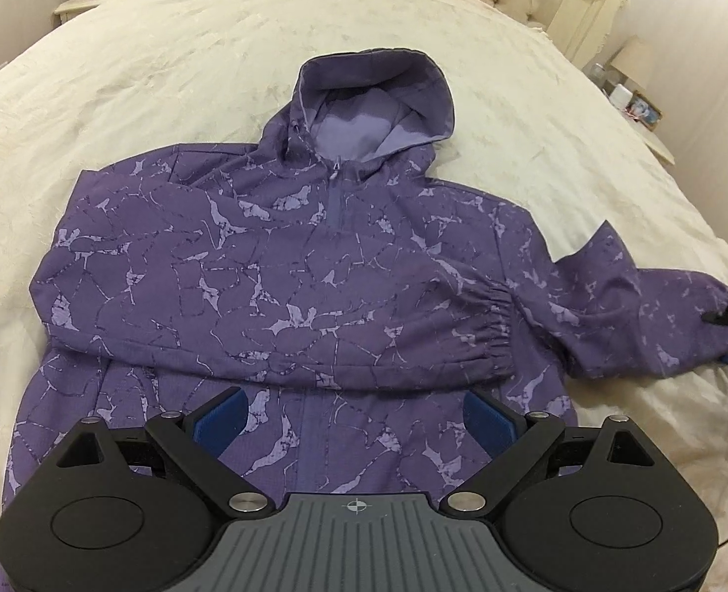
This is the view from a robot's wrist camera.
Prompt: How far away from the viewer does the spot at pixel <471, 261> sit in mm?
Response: 315 mm

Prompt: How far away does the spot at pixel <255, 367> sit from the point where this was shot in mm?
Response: 225 mm

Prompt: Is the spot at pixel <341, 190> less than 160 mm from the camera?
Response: no

